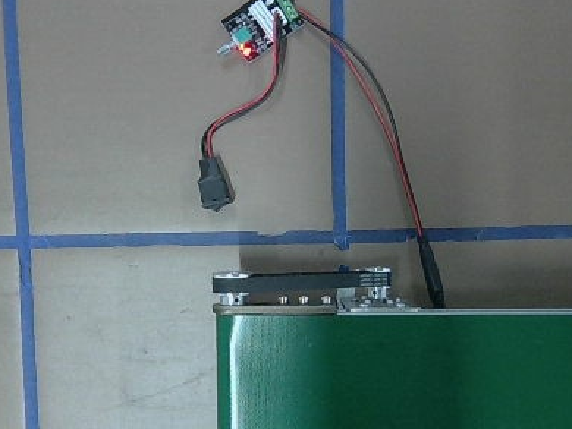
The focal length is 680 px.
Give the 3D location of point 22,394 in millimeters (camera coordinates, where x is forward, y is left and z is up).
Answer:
(516, 203, -139)

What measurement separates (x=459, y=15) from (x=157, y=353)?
1.108 feet

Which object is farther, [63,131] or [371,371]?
[63,131]

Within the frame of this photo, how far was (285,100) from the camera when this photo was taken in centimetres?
51.1

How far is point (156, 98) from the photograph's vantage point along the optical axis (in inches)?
20.18

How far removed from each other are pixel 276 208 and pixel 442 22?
0.182 m

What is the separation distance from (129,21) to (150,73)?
0.133 feet

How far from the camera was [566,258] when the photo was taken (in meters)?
0.510

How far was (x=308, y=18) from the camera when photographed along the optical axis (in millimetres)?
509

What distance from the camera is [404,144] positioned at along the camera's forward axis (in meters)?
0.511

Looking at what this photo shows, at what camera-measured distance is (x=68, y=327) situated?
0.515 metres

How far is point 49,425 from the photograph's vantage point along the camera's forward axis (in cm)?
51.6

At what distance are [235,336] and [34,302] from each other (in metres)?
0.177

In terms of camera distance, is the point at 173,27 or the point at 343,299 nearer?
the point at 343,299

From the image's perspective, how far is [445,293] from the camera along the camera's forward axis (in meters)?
0.511

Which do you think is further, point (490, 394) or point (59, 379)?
point (59, 379)

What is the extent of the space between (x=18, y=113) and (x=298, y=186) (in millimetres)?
215

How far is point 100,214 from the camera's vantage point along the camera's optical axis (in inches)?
20.24

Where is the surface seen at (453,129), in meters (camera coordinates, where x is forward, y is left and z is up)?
(0.510, -0.124, 0.063)

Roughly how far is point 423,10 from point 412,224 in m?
0.156

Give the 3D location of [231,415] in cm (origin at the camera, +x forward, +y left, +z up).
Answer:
(43.7, 3.6, -13.2)
